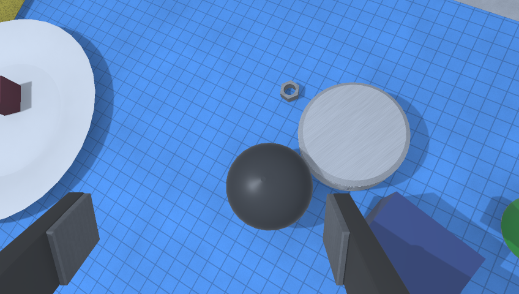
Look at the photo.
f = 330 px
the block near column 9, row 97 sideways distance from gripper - left 232 mm
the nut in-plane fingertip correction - right 47 mm, up 8 mm
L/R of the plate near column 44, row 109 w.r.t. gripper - left
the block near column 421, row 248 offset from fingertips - right 121 mm, down 70 mm, forward 71 mm
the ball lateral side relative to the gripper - right
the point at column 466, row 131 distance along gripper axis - 160 mm
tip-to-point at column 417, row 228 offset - right 119 mm, down 60 mm, forward 78 mm
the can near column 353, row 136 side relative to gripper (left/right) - right
